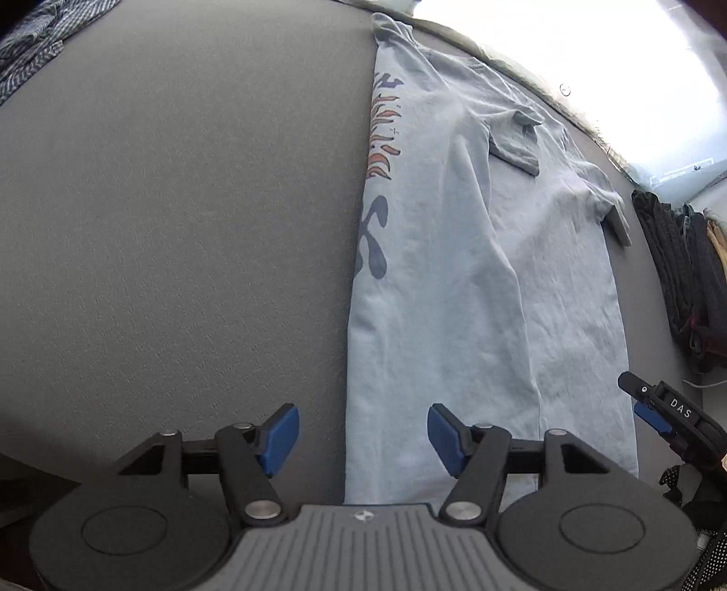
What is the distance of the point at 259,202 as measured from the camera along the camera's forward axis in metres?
0.233

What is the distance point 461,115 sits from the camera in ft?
1.116

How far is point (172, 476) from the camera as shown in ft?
0.211

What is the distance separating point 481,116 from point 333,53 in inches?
7.81

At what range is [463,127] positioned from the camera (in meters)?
0.334

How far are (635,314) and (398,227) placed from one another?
417 millimetres

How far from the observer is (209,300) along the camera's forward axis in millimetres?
195

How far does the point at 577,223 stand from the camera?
38.6 centimetres

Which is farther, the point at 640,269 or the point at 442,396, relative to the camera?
the point at 640,269

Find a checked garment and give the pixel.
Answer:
(27,59)

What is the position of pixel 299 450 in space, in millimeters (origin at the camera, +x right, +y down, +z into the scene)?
(-37, 89, 180)

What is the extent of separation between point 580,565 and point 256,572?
0.055 metres

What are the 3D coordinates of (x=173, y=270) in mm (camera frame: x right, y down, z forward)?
(-121, -19, 193)

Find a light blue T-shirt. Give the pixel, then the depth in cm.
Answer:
(459, 282), 25.4 cm

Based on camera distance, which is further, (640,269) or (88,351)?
(640,269)

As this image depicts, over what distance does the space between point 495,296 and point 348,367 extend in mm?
127

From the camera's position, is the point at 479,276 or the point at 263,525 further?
the point at 479,276

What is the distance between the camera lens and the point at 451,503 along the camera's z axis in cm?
5.8

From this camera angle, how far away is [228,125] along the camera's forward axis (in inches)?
9.90
